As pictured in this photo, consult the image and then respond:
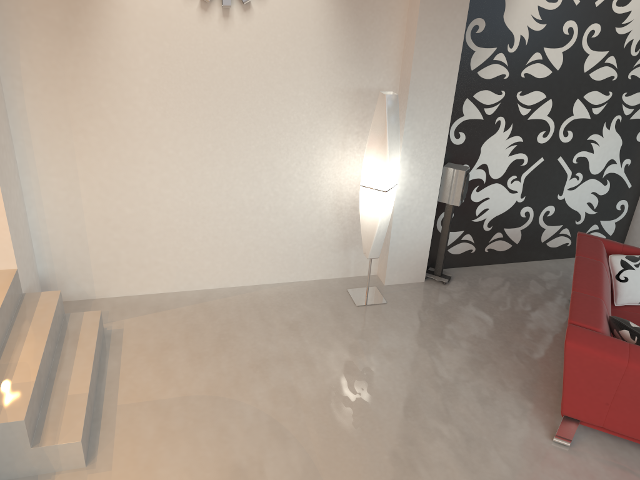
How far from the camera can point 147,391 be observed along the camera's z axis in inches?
145

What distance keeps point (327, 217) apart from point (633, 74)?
307 centimetres

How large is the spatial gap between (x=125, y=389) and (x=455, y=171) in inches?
121

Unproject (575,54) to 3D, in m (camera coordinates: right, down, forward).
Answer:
(2.20, -1.60, 4.78)

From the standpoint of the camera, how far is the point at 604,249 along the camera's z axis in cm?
440

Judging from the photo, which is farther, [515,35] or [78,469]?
[515,35]

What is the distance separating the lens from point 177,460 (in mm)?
3183

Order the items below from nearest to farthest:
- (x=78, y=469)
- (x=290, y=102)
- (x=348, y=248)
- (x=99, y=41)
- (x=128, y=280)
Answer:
(x=78, y=469) → (x=99, y=41) → (x=290, y=102) → (x=128, y=280) → (x=348, y=248)

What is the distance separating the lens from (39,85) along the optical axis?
382 cm

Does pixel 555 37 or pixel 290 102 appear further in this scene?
pixel 555 37

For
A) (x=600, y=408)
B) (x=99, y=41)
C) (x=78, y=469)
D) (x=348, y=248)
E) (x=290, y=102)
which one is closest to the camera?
(x=78, y=469)

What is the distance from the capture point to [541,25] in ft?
15.0

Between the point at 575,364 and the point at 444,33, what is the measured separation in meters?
2.54

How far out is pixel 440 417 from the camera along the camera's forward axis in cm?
362

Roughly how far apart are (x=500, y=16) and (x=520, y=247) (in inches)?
88.6

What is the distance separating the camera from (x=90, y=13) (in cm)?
371

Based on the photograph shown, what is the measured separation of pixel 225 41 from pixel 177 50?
1.15 feet

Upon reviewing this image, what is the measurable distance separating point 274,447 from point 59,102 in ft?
9.07

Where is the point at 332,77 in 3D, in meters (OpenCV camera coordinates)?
(0.10, -1.27, 4.32)

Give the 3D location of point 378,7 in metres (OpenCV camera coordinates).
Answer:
(0.44, -1.75, 4.18)

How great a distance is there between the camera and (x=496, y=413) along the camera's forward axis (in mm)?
3677

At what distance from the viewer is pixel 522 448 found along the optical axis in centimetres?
342

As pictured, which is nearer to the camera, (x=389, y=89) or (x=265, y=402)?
(x=265, y=402)
